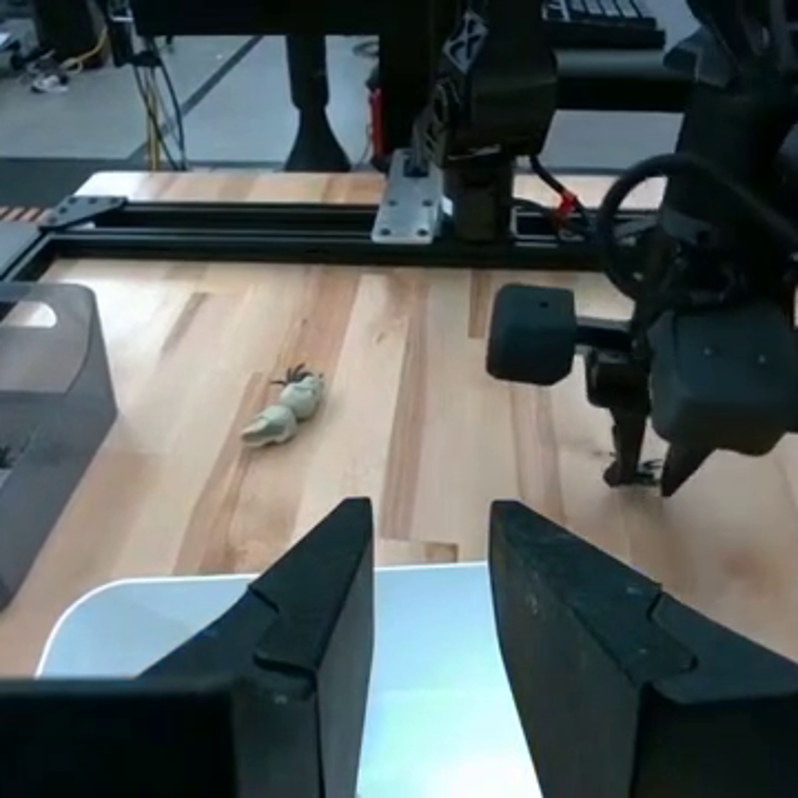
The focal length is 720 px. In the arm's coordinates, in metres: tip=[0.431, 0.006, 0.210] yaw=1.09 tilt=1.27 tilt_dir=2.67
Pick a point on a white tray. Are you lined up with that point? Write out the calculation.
White tray: pixel (428, 646)
Spot straight below the gripper: below the image
Offset right in the image: about 0.008 m
Offset up in the image: about 0.095 m
Image right, in the arm's axes = (cos(yaw), sin(yaw)) = (cos(1.09), sin(1.09)) = (0.462, 0.887)
Image up, in the arm's axes = (-sin(yaw), cos(yaw)) = (-0.887, 0.462)
Move = offset right * image right + offset up * image up = 0.008 * (0.462, 0.887) + 0.095 * (-0.887, 0.462) = (-0.081, 0.051) m
Goal = tip + move = (0.431, 0.006) + (-0.081, 0.051) = (0.350, 0.057) m
Distance to move = sqrt((-0.081)^2 + 0.051^2) = 0.096 m
Lined up (within 0.02 m)? 0.096 >= 0.02, so no
